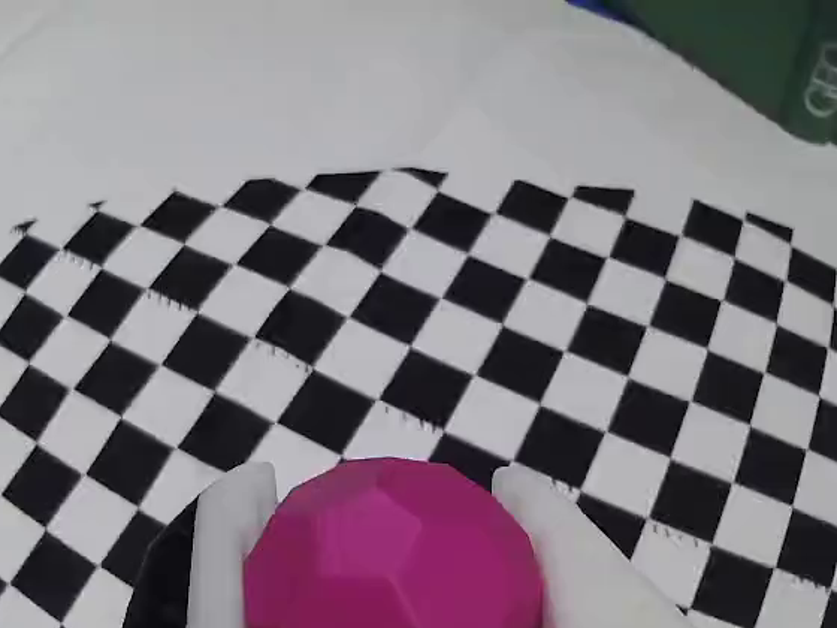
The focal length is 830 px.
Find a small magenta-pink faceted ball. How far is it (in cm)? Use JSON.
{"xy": [393, 579], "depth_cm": 7.5}
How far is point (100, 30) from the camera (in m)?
0.329
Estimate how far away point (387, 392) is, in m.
0.225
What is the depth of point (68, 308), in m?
0.237
